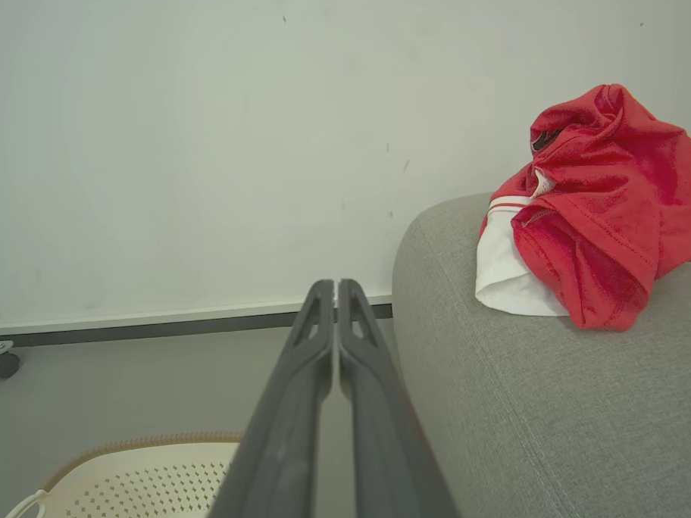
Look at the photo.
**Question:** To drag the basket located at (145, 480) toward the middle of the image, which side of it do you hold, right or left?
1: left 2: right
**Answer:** 2

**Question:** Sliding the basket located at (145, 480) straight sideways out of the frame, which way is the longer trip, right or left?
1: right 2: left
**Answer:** 1

